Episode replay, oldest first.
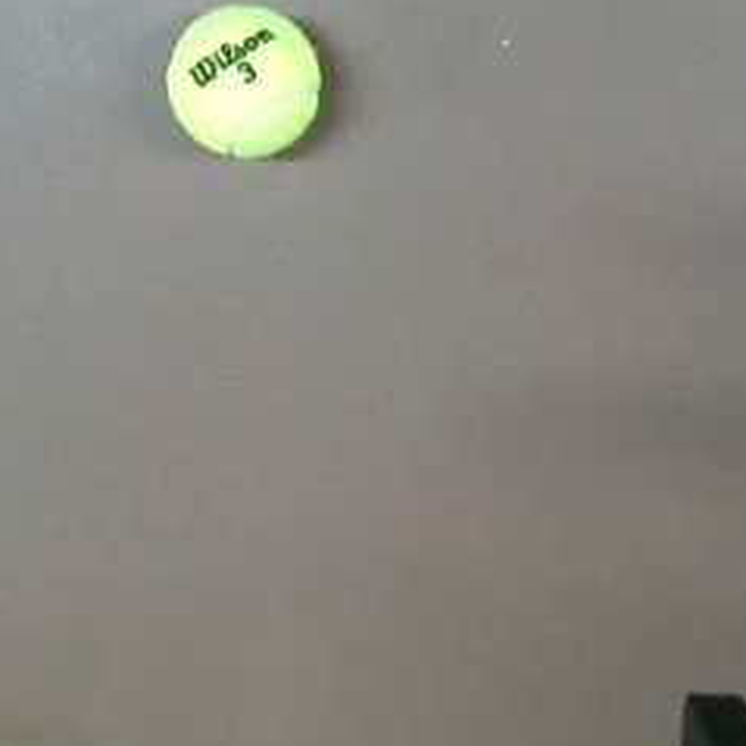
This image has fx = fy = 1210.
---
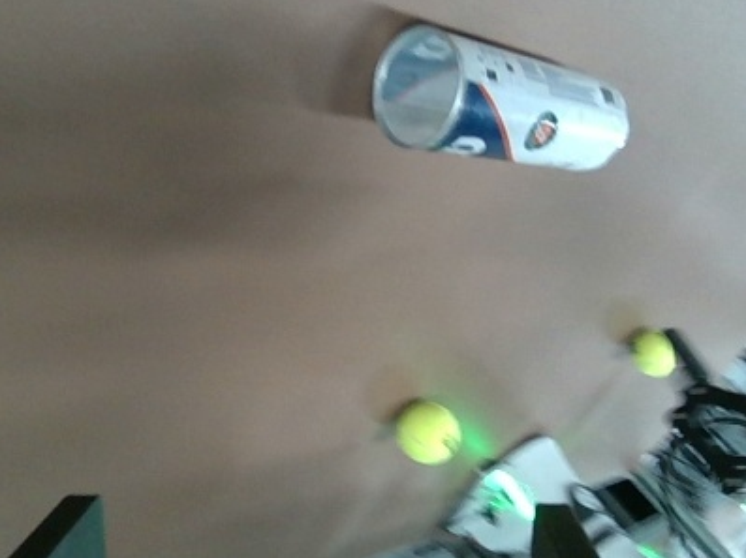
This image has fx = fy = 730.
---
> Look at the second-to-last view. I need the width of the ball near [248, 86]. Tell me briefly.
A gripper closing on the ball near [248, 86] needs an opening of about 7.0 centimetres.
